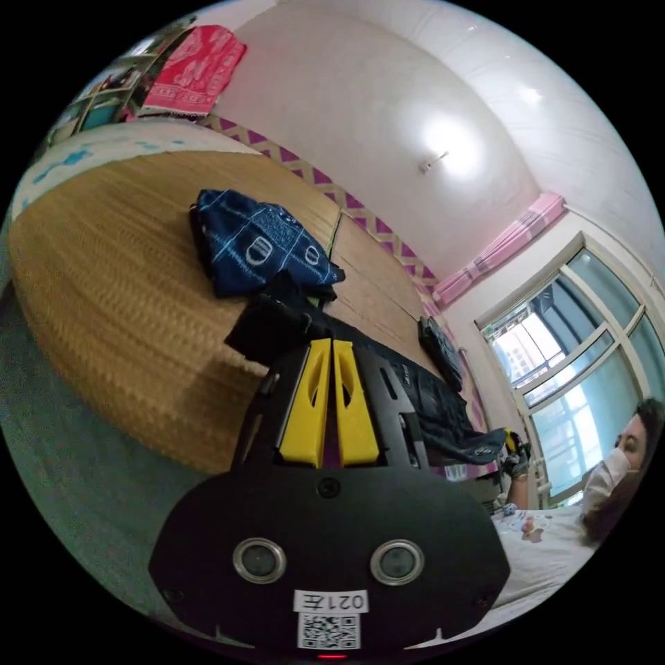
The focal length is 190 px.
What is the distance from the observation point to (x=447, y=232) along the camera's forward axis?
194.1cm

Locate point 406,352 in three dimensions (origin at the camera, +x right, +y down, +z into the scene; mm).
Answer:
(302, 62, 813)

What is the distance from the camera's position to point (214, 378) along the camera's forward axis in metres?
0.256

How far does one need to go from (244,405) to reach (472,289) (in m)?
2.643

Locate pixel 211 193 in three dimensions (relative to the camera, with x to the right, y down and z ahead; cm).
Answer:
(-29.2, -33.8, 32.2)

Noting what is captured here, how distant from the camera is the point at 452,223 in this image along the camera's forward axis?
6.038 ft

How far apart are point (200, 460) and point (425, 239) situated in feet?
8.748

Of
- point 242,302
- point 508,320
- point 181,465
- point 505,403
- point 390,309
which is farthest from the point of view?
point 508,320

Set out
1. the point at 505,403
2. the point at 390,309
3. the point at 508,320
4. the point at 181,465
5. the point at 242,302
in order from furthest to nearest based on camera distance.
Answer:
the point at 508,320 → the point at 505,403 → the point at 390,309 → the point at 242,302 → the point at 181,465

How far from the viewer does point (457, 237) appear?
194.9cm

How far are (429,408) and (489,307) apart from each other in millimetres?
1844

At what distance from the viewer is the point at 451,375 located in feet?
3.113

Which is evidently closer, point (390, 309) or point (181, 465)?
point (181, 465)

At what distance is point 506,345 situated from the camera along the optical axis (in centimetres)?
162.6

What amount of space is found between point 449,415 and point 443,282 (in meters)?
2.045

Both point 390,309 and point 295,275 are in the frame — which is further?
point 390,309

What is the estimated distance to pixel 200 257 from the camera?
0.341m

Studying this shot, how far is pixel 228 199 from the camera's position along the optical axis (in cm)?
35.2

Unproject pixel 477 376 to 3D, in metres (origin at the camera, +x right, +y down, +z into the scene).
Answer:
(1.403, 0.376, 1.618)

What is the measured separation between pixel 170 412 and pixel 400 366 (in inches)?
26.38

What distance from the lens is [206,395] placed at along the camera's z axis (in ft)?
0.770

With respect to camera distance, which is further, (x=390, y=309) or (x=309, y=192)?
(x=309, y=192)

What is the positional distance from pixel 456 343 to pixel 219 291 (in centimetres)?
225.2
